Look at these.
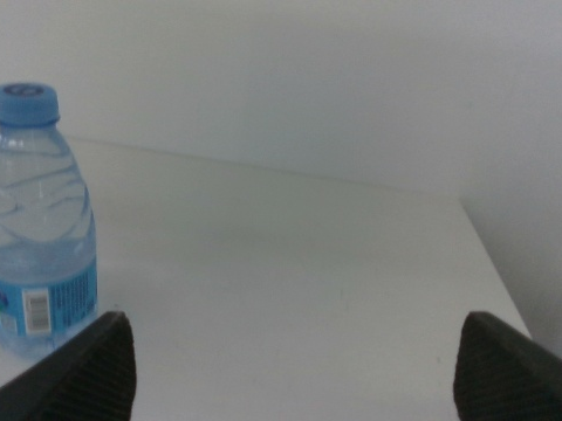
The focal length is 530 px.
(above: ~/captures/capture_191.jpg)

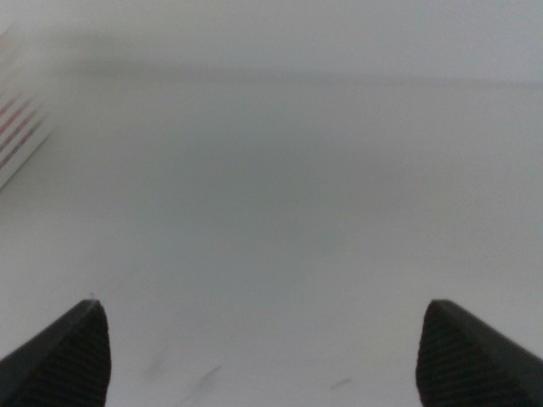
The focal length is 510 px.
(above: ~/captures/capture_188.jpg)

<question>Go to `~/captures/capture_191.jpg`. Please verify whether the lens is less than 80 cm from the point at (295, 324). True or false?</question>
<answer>True.</answer>
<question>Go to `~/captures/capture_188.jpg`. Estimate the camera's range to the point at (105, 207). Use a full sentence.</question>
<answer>The camera sees the point at (105, 207) at a depth of 56 cm.</answer>
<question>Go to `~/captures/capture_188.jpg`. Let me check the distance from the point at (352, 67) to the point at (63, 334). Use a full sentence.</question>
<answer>The vector from the point at (352, 67) to the point at (63, 334) has a length of 56 cm.</answer>
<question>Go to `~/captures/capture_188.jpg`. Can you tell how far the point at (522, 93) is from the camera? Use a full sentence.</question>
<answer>The camera sees the point at (522, 93) at a depth of 56 cm.</answer>
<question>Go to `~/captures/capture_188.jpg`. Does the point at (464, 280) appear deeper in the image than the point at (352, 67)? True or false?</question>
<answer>False.</answer>
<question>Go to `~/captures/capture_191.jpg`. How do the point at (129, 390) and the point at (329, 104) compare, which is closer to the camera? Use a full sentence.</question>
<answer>Out of the point at (129, 390) and the point at (329, 104), closest to the camera is the point at (129, 390).</answer>
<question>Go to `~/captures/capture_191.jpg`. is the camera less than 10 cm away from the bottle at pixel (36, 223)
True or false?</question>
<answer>False.</answer>
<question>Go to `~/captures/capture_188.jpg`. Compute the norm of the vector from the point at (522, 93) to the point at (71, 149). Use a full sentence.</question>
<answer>The point at (522, 93) and the point at (71, 149) are 52 cm apart.</answer>
